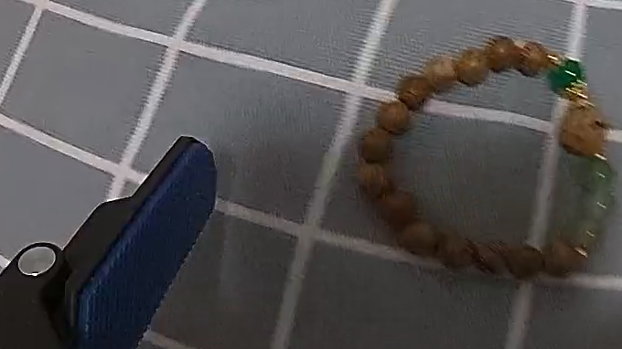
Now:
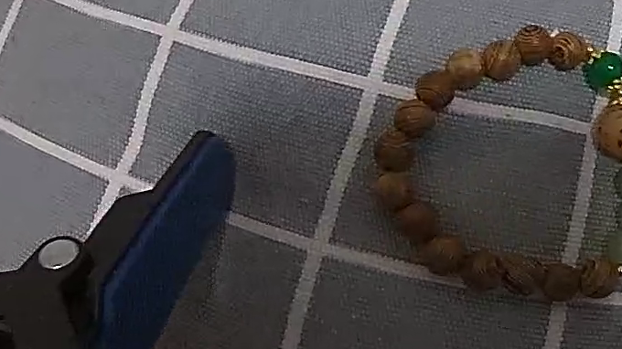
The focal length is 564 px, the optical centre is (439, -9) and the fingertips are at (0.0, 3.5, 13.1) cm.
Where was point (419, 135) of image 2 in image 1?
[400, 133]
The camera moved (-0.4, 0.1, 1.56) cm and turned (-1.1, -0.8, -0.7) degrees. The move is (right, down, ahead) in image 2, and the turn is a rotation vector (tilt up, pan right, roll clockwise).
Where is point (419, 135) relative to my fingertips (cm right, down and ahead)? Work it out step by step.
Match in image 1: (400, 133)
Lens distortion: small
Corrected for the turn = (400, 133) rotated by (1.1, 0.8, 0.7) degrees = (406, 121)
Shift in y = 121 − 135 = -14 px
Pixels from centre = 121 − (-9) = 130 px
Depth = (focal length × move down − pixels from centre × move ahead) ÷ shift = (564 × 0.1 − 130 × 1.56) ÷ (-14) = (56.4 − 202.8) ÷ (-14) = -146.4 ÷ (-14) = 10.5 cm
Right of the camera = (x − centre x) × depth ÷ focal length = (419 − 439) × 10.5 ÷ 564 = -0.4 cm
Down from the camera = (y − centre y) × depth ÷ focal length = (135 − (-9)) × 10.5 ÷ 564 = 2.7 cm
From the fingertips = (right, down, depth) − fingertips = (-0.4, 2.7, 10.5) − (0.0, 3.5, 13.1) = (-0.4, -0.8, -2.6) cm
Is that point where the fingertips would close? maybe
